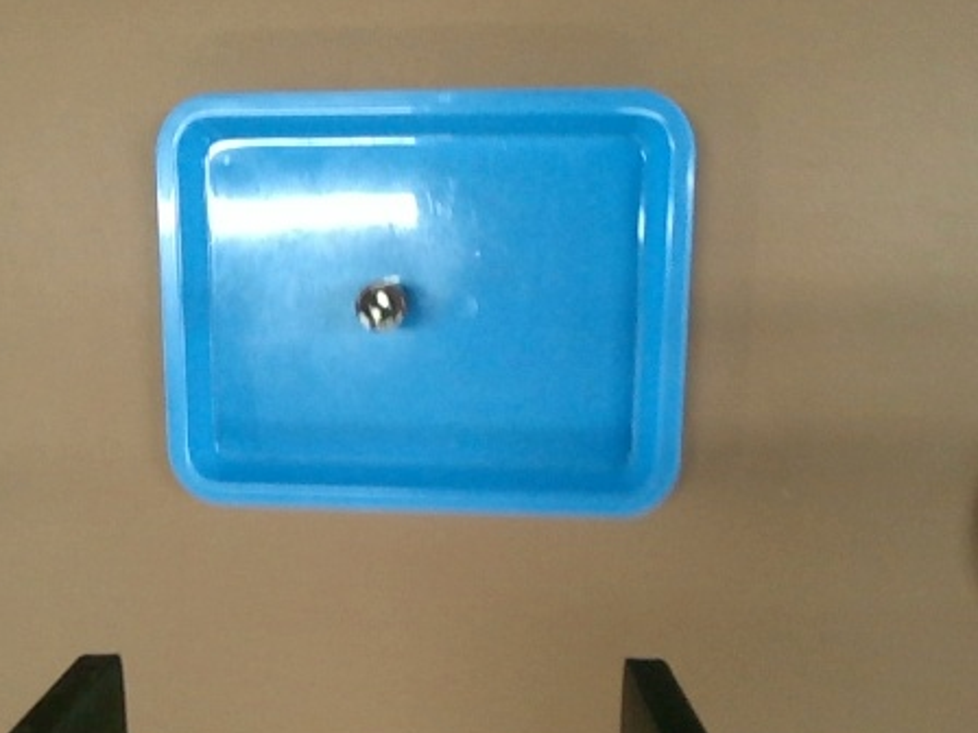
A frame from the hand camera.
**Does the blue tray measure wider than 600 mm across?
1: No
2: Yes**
1

